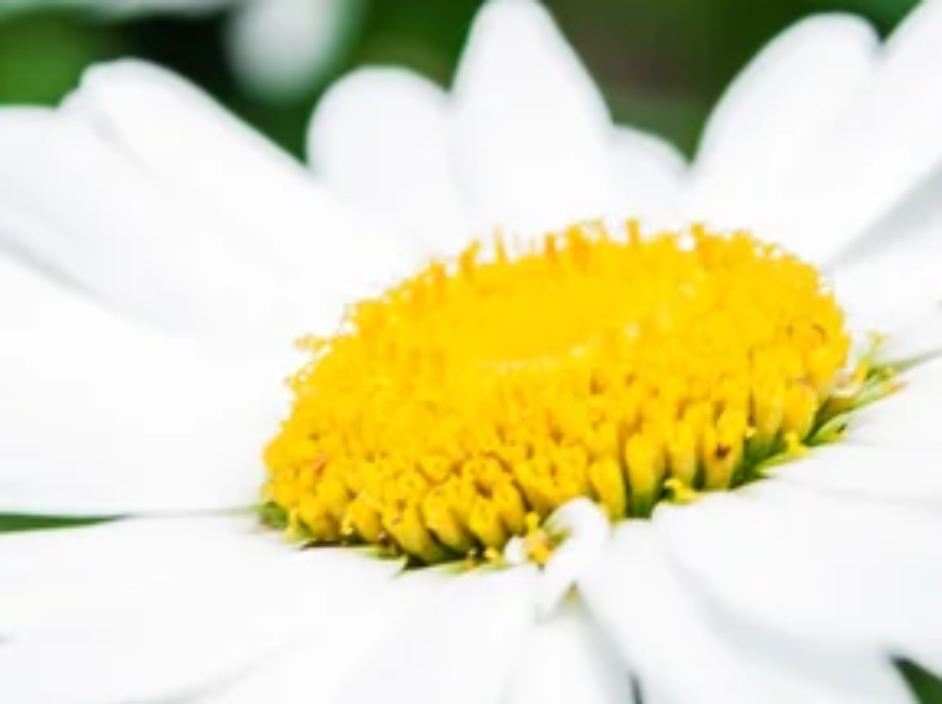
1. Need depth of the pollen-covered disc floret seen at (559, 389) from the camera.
Estimated at 16.1 cm.
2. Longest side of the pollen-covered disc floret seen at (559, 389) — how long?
My estimate is 2.4 cm.
